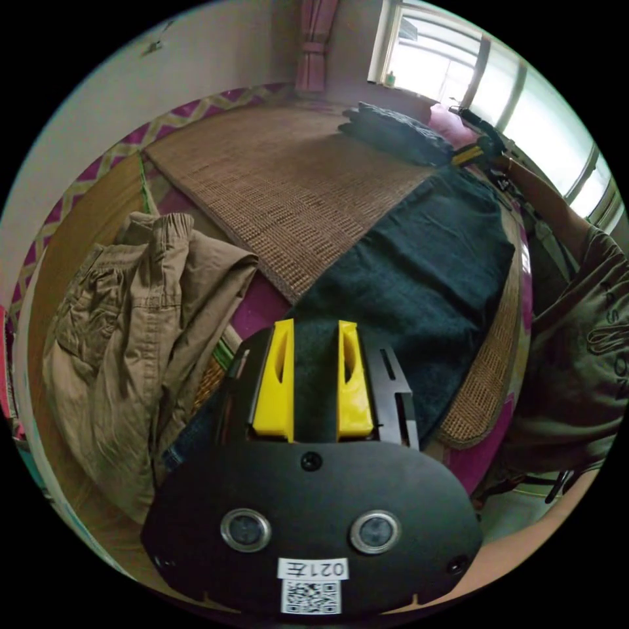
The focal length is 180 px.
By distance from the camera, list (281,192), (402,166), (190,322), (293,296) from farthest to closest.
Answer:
(402,166)
(281,192)
(293,296)
(190,322)

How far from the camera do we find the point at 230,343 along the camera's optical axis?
0.208 m

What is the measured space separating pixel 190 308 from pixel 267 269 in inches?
4.67

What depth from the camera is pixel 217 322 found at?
19.7 centimetres

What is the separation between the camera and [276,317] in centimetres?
24.1

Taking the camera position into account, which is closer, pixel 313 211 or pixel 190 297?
pixel 190 297

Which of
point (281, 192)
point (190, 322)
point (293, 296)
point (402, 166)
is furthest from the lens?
point (402, 166)

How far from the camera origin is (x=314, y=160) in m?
0.400

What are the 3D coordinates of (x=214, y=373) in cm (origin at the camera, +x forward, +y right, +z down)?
(18.8, -11.9, 6.2)

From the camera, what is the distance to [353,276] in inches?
10.03

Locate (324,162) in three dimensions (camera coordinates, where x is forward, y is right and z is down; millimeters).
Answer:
(398, 16, -427)

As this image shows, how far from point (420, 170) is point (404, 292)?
1.828ft

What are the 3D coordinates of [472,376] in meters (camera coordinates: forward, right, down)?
(0.220, 0.239, 0.088)

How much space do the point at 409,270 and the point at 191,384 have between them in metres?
0.337

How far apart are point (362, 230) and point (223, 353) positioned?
293mm

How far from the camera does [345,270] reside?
25.8cm

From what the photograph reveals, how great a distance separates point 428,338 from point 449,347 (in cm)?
4.4

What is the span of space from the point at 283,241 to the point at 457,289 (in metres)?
0.302

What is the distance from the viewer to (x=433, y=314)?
0.240m

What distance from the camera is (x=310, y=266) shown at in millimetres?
262

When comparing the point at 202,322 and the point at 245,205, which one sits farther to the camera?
the point at 245,205

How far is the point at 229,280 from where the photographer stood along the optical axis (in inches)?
8.42
